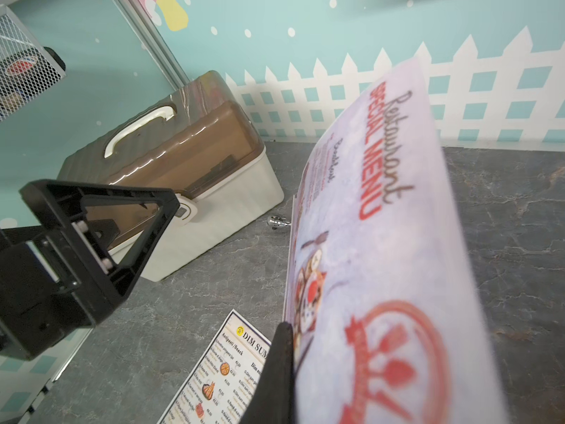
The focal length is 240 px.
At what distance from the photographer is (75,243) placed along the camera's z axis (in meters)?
0.124

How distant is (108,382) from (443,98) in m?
0.744

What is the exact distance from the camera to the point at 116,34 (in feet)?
1.708

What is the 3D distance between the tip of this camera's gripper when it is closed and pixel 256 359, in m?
0.298

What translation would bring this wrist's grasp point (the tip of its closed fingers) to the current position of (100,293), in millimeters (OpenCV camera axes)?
(-99, -9, 32)

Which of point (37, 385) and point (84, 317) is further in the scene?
point (37, 385)

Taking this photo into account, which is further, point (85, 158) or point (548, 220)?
point (85, 158)

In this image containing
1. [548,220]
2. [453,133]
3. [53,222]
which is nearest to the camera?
[53,222]

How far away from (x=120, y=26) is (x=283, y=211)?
1.705ft

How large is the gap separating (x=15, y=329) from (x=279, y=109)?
1.864ft

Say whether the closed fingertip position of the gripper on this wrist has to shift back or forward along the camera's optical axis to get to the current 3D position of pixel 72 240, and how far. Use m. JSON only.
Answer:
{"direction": "forward", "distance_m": 0.027}

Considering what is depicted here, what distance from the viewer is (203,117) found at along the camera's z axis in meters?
0.339

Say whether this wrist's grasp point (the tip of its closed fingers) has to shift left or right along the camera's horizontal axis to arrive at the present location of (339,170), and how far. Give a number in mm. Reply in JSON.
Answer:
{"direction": "right", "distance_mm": 19}

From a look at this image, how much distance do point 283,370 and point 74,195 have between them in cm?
13.0

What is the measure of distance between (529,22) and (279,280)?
1.621ft

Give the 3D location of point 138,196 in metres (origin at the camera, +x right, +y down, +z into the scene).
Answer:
(-0.095, -0.010, 0.162)

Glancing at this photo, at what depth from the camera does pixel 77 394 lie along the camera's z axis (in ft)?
1.412

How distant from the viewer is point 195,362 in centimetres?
38.3

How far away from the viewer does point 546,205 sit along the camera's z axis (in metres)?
0.318

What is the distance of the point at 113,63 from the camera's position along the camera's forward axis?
52.6 cm

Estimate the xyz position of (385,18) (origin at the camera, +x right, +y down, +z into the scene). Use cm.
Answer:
(16.4, -28.6, 36.0)

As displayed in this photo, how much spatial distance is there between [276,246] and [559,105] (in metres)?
0.504

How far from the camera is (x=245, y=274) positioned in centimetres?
43.6

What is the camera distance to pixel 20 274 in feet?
0.388

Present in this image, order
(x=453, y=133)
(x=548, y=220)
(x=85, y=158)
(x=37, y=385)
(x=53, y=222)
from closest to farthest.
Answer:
(x=53, y=222) < (x=548, y=220) < (x=85, y=158) < (x=453, y=133) < (x=37, y=385)

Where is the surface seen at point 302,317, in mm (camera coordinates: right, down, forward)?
(7, 34, 83)

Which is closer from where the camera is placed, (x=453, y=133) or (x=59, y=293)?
(x=59, y=293)
